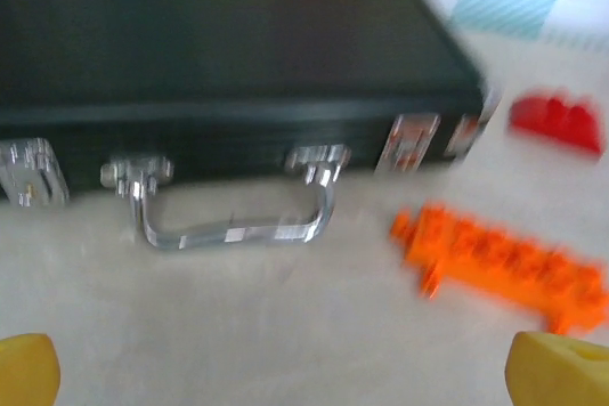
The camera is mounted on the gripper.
<question>Are the parallel jaws to the left of the case at (194,41)?</question>
<answer>no</answer>
<question>i want the studded strip at (506,269) where the small block at (558,122) is. how far left/right, up/down and forward/back in camera terms?</question>
<answer>right by 0.079 m; up by 0.087 m; forward by 0.083 m</answer>
<question>To put the case at (194,41) at the small block at (558,122), which way in the frame must it move? Answer with up or down.</question>
<answer>down</answer>
<question>Would the gripper's fingertips be short of the case at (194,41) after a 0.3 m push forward?</question>
<answer>no</answer>
